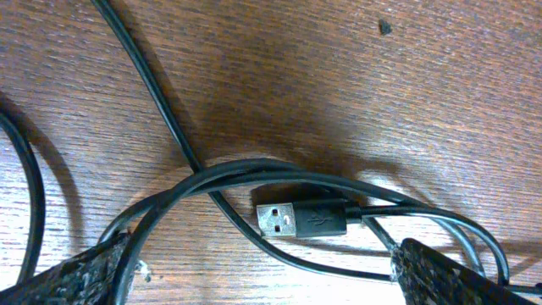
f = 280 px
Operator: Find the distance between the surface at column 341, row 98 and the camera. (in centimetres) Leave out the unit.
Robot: 9.0
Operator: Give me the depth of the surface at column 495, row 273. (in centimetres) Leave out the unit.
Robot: 12.3
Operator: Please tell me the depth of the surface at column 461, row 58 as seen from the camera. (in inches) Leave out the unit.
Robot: 3.6
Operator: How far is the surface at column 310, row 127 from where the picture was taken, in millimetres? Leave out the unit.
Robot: 92
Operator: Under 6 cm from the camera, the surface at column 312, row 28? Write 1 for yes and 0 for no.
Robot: 0
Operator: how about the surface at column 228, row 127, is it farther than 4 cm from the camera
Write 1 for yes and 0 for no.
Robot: 1
